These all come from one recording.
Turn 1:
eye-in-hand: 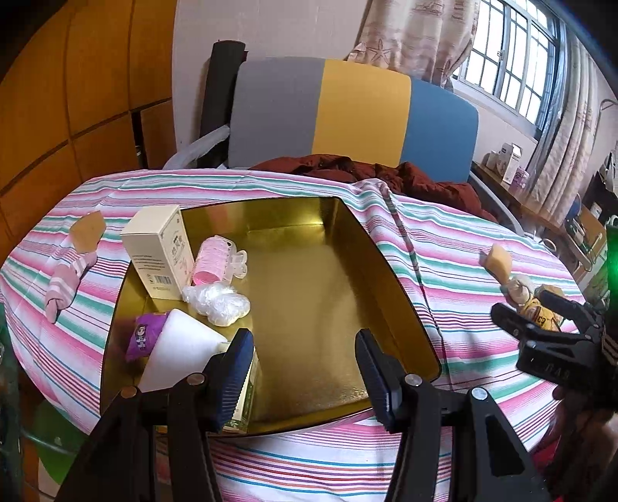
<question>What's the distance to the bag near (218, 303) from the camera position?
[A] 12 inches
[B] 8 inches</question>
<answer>[B] 8 inches</answer>
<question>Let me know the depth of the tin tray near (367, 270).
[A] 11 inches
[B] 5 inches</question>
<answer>[A] 11 inches</answer>
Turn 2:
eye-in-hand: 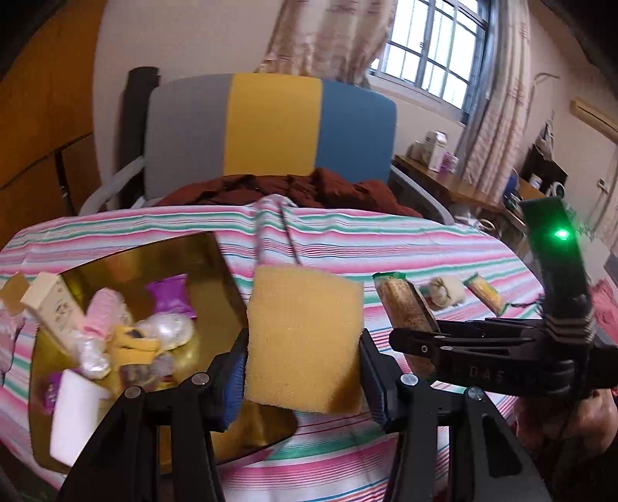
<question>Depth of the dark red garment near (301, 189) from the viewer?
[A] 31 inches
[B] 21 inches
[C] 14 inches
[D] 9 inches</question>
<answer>[A] 31 inches</answer>
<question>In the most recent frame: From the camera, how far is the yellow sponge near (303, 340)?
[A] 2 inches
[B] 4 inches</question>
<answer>[B] 4 inches</answer>
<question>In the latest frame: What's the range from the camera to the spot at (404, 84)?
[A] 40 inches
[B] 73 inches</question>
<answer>[A] 40 inches</answer>
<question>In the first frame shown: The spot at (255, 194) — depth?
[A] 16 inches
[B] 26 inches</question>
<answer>[A] 16 inches</answer>
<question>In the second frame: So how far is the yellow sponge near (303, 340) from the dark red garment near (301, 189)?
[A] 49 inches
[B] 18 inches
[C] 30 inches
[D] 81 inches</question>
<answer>[C] 30 inches</answer>
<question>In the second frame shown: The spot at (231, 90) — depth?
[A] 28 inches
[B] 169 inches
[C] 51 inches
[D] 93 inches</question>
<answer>[A] 28 inches</answer>
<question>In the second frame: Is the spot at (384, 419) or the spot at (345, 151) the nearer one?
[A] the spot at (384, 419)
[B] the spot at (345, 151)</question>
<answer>[A] the spot at (384, 419)</answer>
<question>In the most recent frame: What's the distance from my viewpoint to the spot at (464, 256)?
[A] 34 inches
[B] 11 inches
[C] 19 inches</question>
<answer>[C] 19 inches</answer>
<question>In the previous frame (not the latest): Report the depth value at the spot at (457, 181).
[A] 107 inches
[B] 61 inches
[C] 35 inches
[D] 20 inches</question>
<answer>[C] 35 inches</answer>
